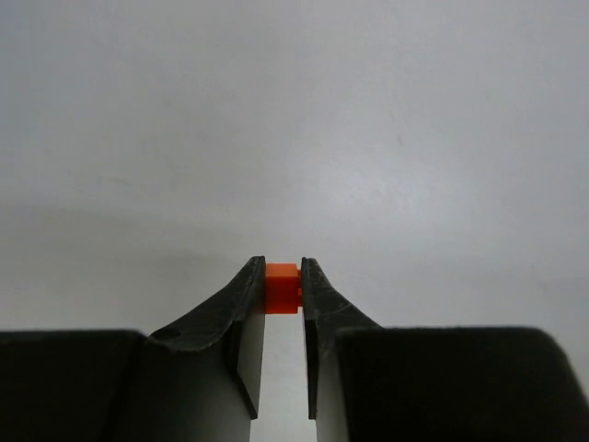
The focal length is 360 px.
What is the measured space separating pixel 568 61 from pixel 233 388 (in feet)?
1.139

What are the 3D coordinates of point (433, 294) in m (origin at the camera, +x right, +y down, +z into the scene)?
(0.104, 0.052, 0.274)

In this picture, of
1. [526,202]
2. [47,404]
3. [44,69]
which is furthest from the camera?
[526,202]

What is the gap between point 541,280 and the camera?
281mm

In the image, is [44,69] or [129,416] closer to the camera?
[129,416]

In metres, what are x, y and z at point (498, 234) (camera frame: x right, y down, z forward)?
(0.156, 0.006, 0.277)

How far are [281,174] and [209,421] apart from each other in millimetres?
213

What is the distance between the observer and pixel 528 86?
277 mm

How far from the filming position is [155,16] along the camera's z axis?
0.832ft

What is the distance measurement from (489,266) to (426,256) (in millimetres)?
51

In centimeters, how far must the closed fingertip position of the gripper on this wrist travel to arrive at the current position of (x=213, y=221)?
12.4

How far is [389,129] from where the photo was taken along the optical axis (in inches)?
10.57

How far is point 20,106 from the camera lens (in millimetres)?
247

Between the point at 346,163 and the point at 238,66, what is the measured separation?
0.105 metres

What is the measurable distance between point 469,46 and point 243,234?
0.733 feet

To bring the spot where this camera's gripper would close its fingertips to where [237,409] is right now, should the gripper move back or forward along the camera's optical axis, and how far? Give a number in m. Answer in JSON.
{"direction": "back", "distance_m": 0.076}

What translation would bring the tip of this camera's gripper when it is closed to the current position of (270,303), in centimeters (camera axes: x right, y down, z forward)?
(-0.4, 1.3, -1.5)

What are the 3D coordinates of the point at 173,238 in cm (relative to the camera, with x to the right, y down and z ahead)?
(-8.8, 0.9, 25.7)

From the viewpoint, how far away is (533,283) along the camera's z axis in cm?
28.0

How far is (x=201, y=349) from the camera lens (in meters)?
0.050

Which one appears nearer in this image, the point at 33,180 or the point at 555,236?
the point at 33,180

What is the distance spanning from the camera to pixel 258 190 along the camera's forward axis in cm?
26.1

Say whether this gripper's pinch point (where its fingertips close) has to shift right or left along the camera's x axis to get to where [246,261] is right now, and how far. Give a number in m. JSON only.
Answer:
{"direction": "left", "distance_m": 0.031}

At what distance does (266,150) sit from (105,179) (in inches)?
4.55

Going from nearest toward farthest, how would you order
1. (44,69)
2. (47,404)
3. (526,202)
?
(47,404), (44,69), (526,202)

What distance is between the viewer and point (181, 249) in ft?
0.846

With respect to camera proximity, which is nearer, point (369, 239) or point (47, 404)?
point (47, 404)
